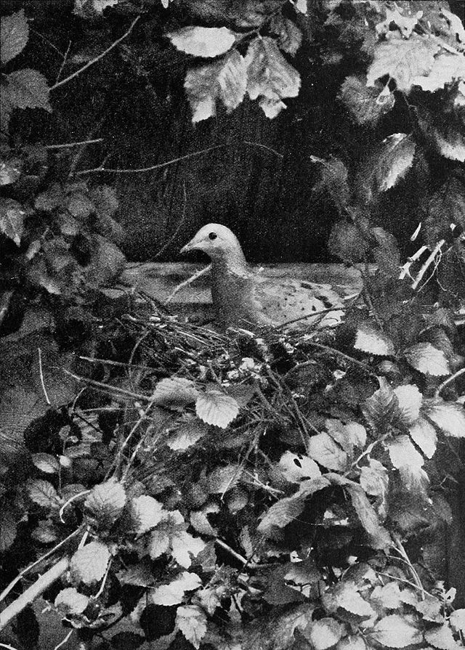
How far off is the bird from whoever took this picture in cm? Roughly is fine. Leave out the unit.
121
I need the width of the leaf near x=269, y=76. (Unit: cm) Roughly is fine. Leave out the unit.
6
Estimate, in the real 3D scene, the distance from the bird near x=259, y=290 to the thin stick near x=95, y=59. (Unit: cm) Roughly is fine. Leave out the unit.
34
The leaf near x=269, y=76: how long in cm? Roughly is fine. Leave out the unit.
9
Along whichever side is longest, how long is the thin stick near x=95, y=59 in cm? Roughly is fine. Leave out the unit.
13
